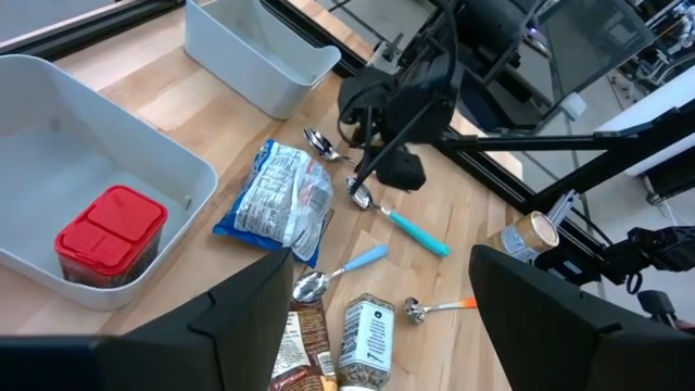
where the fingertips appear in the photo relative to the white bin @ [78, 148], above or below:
below
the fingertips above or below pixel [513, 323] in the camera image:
above
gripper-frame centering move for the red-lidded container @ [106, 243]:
18.1 cm to the left, 5.8 cm down
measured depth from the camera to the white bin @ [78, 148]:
34.6 cm
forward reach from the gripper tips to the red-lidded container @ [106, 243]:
12.2 cm
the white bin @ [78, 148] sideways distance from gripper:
28.1 cm to the left
